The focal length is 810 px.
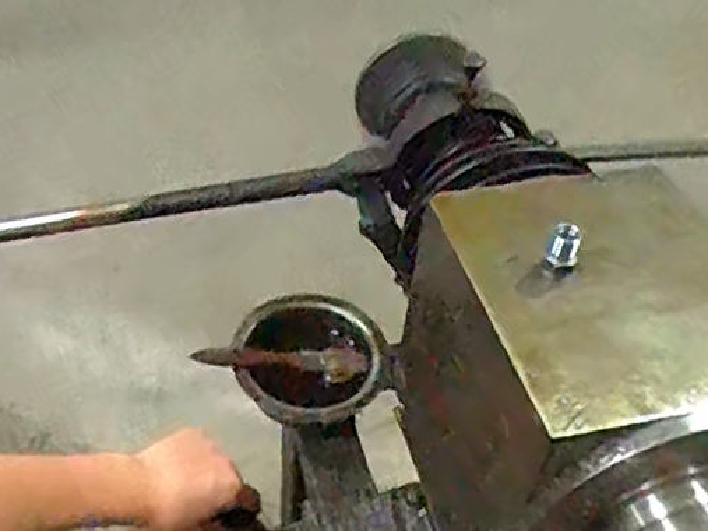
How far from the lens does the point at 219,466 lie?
24.33 inches

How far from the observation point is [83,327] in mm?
1353

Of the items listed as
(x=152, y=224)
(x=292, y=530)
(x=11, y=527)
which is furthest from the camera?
(x=152, y=224)

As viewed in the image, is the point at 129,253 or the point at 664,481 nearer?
the point at 664,481

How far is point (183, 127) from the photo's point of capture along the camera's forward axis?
508 millimetres

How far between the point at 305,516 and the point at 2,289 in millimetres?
794

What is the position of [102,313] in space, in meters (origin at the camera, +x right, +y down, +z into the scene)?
(-0.427, 0.082, 1.351)

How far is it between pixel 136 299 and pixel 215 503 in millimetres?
808

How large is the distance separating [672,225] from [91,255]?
3.347ft

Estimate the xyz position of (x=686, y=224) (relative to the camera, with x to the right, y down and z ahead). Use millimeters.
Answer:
(181, -22, 452)

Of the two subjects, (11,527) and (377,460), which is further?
(377,460)

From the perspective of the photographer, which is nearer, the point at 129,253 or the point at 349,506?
the point at 349,506

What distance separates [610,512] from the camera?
0.409 meters

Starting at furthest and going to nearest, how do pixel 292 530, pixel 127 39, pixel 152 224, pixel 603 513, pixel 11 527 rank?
pixel 152 224 → pixel 292 530 → pixel 11 527 → pixel 603 513 → pixel 127 39

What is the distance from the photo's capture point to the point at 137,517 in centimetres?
54.8

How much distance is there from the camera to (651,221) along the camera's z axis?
459 millimetres

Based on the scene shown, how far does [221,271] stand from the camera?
1.424 m

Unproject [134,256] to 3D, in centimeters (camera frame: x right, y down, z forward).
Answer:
(-36.0, -1.5, 130.8)

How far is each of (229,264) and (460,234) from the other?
0.972 metres

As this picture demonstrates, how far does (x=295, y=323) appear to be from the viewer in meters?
0.735

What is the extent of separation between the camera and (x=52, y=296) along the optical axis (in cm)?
130.5

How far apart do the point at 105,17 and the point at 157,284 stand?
1061mm

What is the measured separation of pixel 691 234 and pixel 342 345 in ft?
1.128
